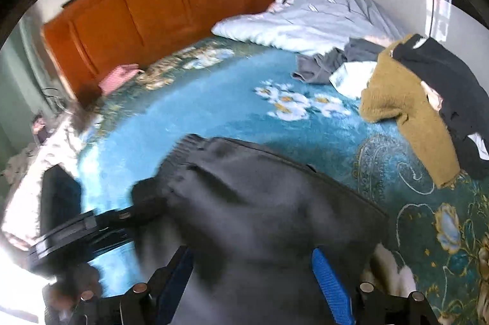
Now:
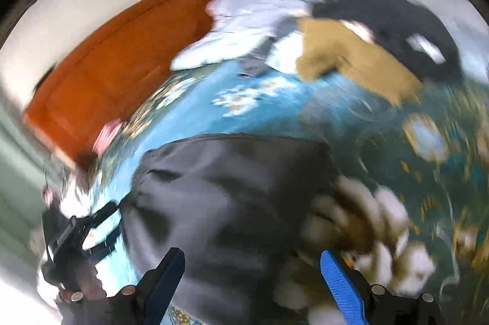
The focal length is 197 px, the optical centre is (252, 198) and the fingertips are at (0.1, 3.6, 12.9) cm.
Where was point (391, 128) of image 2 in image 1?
[426, 206]
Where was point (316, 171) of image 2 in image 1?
[374, 239]
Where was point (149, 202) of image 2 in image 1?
[185, 210]
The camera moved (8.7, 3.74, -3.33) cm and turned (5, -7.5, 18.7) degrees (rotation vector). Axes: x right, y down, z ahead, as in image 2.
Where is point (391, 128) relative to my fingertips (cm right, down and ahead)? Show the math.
Same point in image 1: (426, 206)
Lens distortion: too large to triangulate
Estimated depth ~ 20.2 cm
Right of the camera ~ 18.6 cm
Down from the camera ~ -9.3 cm
From the fingertips = (right, down, depth) - fingertips = (18.6, -9.3, 20.2) - (0.1, 3.6, 12.9) = (18.5, -12.9, 7.3) cm
Between the fingers? no
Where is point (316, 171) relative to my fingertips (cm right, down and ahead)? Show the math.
Same point in image 1: (374, 239)
Lens distortion: too large to triangulate
Estimated depth ~ 17.5 cm
Right of the camera ~ 5.9 cm
Down from the camera ~ -2.4 cm
From the fingertips = (right, down, depth) - fingertips = (5.9, -2.4, 17.5) - (0.1, 3.6, 12.9) = (5.8, -6.0, 4.6) cm
Between the fingers? no
